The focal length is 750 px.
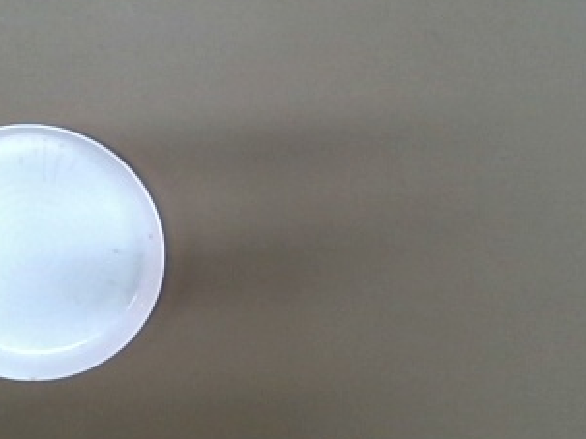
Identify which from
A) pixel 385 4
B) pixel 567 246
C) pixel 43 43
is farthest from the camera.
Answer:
pixel 567 246

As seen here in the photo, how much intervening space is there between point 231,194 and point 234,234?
30 mm

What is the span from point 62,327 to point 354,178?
0.24 metres

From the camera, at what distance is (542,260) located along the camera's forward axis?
598 mm

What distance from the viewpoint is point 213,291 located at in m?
0.55

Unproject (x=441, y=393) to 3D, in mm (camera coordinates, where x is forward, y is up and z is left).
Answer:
(608, -134, -112)

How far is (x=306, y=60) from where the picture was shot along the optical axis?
1.713ft

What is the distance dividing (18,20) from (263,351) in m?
0.30

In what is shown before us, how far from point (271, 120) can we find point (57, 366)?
0.764ft

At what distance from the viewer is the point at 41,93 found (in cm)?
48.8

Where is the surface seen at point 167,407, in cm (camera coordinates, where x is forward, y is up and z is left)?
(56.3, -14.2, 9.5)

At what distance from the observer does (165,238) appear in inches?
20.89

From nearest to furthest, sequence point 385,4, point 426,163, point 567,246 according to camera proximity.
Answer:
point 385,4 → point 426,163 → point 567,246

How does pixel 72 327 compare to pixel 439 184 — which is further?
pixel 439 184

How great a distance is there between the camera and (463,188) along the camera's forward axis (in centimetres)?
57.0

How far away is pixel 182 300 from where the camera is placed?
0.55 meters

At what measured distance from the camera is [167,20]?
1.623 feet

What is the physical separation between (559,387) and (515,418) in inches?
1.65

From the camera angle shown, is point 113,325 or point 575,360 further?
point 575,360

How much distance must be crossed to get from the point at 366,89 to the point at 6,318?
0.30m

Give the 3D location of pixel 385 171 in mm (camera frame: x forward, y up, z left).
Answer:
(554, 35, -65)

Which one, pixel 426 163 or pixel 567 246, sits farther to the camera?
pixel 567 246

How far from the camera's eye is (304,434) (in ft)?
1.94
